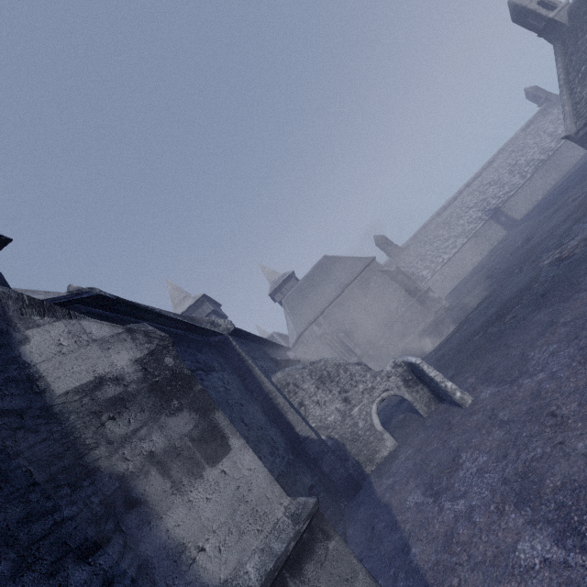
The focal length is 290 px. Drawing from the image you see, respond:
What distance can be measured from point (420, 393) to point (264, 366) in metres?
5.98

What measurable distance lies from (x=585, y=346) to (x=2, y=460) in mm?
8906

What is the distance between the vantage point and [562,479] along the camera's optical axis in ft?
13.2

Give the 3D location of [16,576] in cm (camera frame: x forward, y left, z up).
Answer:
(169, 159, -163)

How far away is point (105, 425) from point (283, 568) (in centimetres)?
211

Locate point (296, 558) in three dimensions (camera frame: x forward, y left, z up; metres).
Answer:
(2.71, -0.03, -2.45)

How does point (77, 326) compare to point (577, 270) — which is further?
point (577, 270)

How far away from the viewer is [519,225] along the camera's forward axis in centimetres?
3291

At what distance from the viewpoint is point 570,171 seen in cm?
3384

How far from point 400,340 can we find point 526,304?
15182 millimetres

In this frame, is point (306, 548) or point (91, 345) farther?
point (91, 345)

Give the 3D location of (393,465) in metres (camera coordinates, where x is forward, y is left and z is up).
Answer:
(8.86, -3.03, -5.19)

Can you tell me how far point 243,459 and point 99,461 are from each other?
137cm

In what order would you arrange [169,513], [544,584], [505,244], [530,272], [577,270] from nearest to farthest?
[169,513]
[544,584]
[577,270]
[530,272]
[505,244]

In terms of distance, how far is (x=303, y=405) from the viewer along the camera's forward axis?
10766 mm

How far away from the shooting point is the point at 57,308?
3412 mm

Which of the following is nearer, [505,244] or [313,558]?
[313,558]

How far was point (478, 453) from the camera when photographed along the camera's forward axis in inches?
236

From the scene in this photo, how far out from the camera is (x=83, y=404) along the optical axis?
290cm

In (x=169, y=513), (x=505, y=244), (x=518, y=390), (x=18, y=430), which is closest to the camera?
(x=18, y=430)

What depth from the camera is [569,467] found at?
4102 mm

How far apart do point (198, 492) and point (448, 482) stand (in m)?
5.56

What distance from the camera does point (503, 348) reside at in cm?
927
